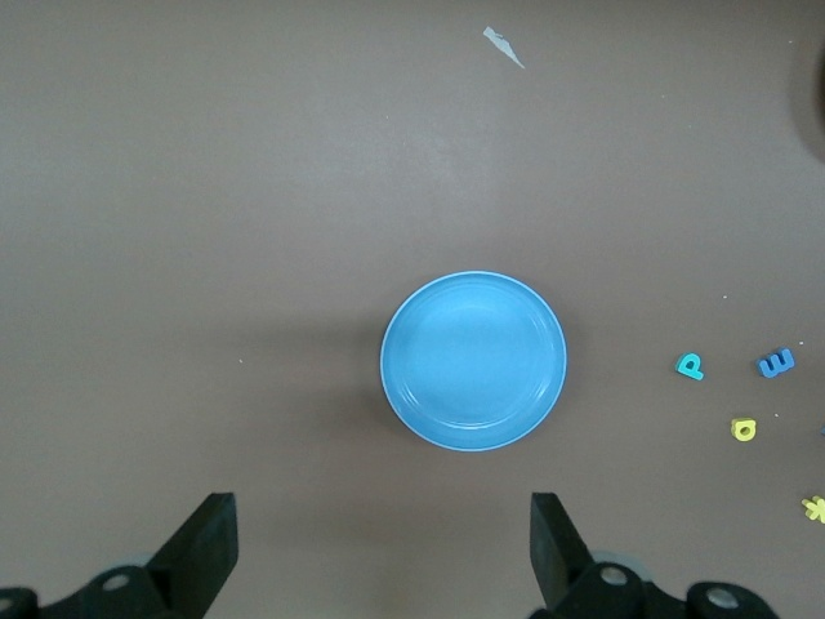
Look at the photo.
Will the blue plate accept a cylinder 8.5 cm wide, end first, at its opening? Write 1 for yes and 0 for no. 1
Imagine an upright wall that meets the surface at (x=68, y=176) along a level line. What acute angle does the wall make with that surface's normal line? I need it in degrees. Approximately 0 deg.
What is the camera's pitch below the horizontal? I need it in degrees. Approximately 81 deg.
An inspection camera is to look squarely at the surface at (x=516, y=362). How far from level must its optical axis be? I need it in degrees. Approximately 86 deg.
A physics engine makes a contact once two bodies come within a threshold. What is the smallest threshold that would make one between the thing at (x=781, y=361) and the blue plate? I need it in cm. Approximately 22.6 cm.
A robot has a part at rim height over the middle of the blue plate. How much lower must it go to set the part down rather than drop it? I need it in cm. Approximately 1.7 cm.
